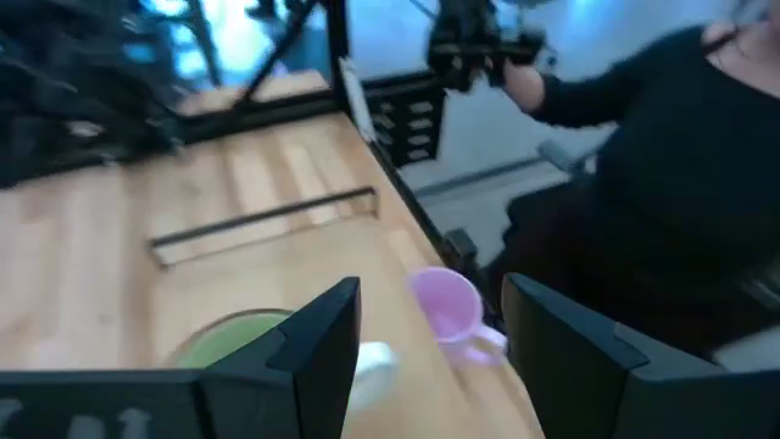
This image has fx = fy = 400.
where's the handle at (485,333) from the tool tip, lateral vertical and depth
The fingertips need to go 7.9 cm right, 17.9 cm down and 23.3 cm forward.
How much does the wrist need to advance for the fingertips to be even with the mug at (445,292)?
29.1 cm or so.
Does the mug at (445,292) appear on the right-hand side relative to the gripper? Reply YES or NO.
YES
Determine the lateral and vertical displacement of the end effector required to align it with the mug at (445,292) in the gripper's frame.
In the tool frame, pointing the fingers straight at the mug at (445,292) calls for a shift of 4.6 cm right and 16.6 cm down.
